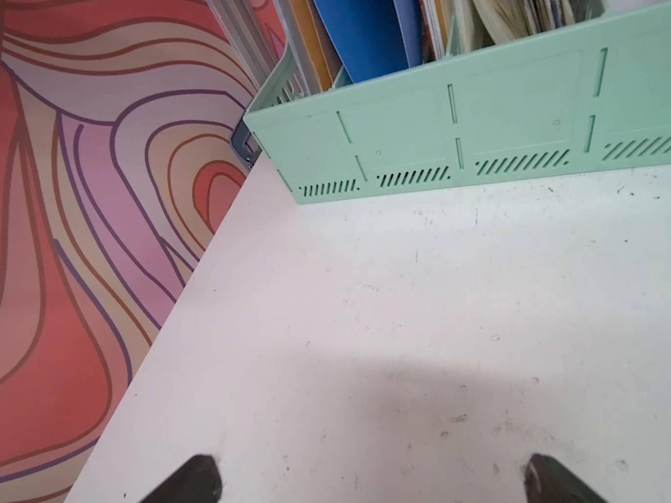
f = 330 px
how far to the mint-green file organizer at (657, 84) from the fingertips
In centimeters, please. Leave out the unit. 23.5
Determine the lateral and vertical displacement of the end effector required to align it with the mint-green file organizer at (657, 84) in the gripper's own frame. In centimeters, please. 15.7 right and 10.1 up
